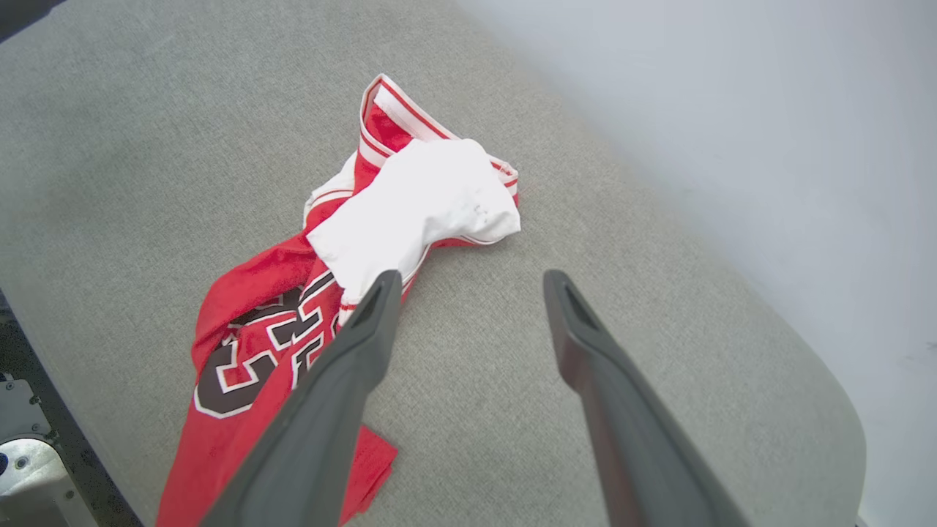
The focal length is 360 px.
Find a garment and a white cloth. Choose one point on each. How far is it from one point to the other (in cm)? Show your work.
Garment: at (274, 312), depth ~ 23.0 cm
White cloth: at (434, 198), depth ~ 24.0 cm
Offset in the image plane ~ 12.7 cm
Depth offset = 24.0 - 23.0 = 1.0 cm
Total distance = sqrt(offset in the image plane**2 + depth offset**2) = sqrt(12.7**2 + 1.0**2) = 12.7 cm
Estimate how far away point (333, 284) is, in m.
0.227
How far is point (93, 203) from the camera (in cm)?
25.7
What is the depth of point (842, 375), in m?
0.512
